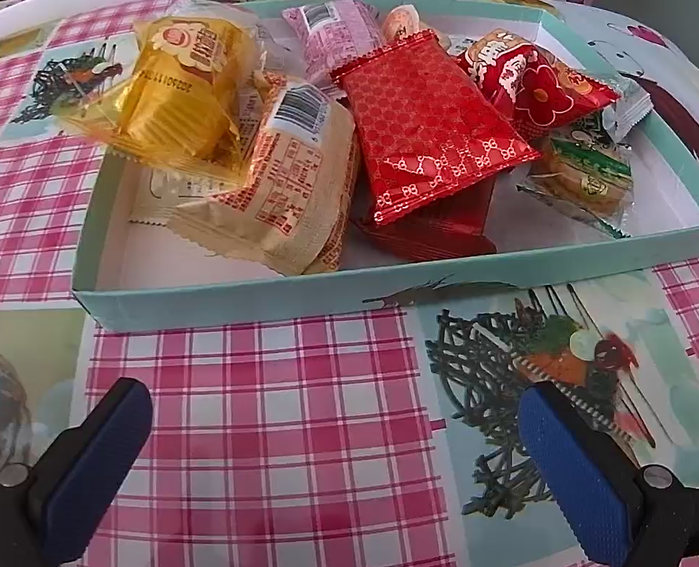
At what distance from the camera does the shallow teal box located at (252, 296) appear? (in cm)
14.4 centimeters.
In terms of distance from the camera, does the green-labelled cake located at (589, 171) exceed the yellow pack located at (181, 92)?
Yes.
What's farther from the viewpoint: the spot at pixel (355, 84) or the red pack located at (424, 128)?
The spot at pixel (355, 84) is the more distant one.
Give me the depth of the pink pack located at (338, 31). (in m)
The pink pack located at (338, 31) sits about 0.220 meters away.
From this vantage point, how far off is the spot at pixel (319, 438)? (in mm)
Somewhere near 141 millimeters.
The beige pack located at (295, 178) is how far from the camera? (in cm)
Close to 14.2 centimeters.
